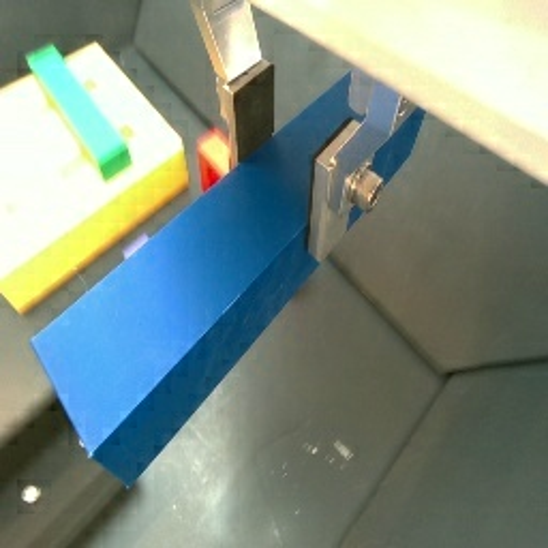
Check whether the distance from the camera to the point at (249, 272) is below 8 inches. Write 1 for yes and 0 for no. 1
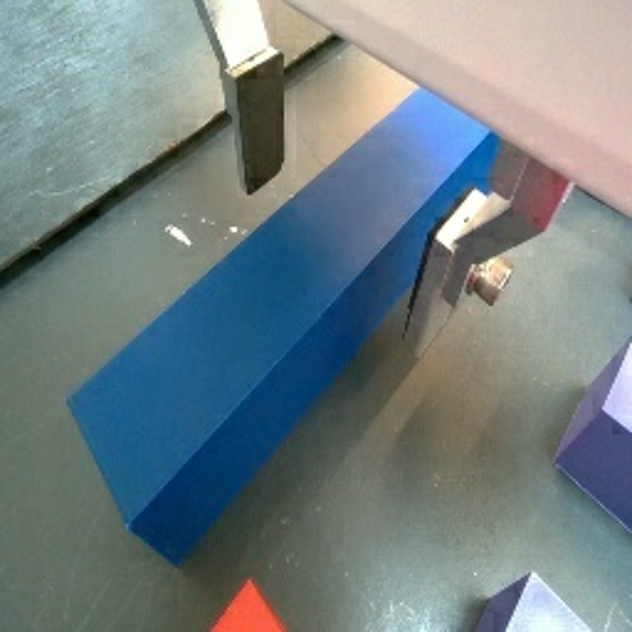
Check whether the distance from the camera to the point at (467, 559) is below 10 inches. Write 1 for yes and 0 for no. 1
